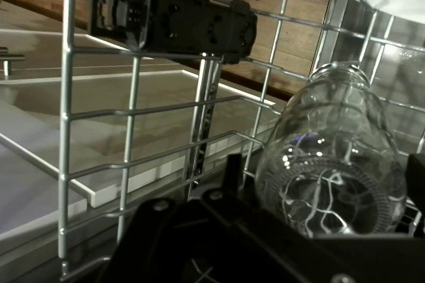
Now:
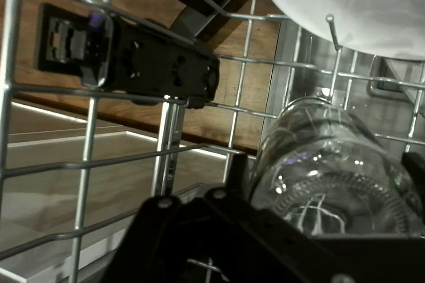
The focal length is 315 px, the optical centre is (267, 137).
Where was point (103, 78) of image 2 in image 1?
[143, 41]
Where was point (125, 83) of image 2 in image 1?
[163, 44]
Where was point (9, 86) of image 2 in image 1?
[70, 50]
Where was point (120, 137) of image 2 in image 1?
[177, 75]
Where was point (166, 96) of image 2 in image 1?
[202, 53]
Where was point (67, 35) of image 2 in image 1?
[113, 5]
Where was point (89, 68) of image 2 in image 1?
[131, 33]
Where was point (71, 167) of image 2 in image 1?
[120, 113]
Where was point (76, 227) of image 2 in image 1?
[125, 161]
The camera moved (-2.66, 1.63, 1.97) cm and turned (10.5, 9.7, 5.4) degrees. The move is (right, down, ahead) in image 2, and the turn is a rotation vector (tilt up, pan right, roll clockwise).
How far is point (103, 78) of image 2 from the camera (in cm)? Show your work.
In image 1: (143, 41)
Lens distortion: small
Without the rotation = (143, 41) rotated by (-10.5, -9.7, -5.4) degrees = (76, 111)
Parallax in y = 111 - 78 = 33 px
Pixels from centre = 111 - 137 = -26 px
Depth = (focal length * move down - pixels from centre * move ahead) / parallax = (315 * 1.63 - (-26) * 1.97) / 33 = (513.45 - (-51.22)) / 33 = 564.67 / 33 = 17.1 cm
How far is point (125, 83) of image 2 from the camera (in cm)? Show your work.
In image 1: (163, 44)
Lens distortion: small
Without the rotation = (163, 44) rotated by (-10.5, -9.7, -5.4) degrees = (98, 113)
Parallax in y = 113 - 83 = 30 px
Pixels from centre = 113 - 137 = -24 px
Depth = (focal length * move down - pixels from centre * move ahead) / parallax = (315 * 1.63 - (-24) * 1.97) / 30 = (513.45 - (-47.28)) / 30 = 560.73 / 30 = 18.7 cm
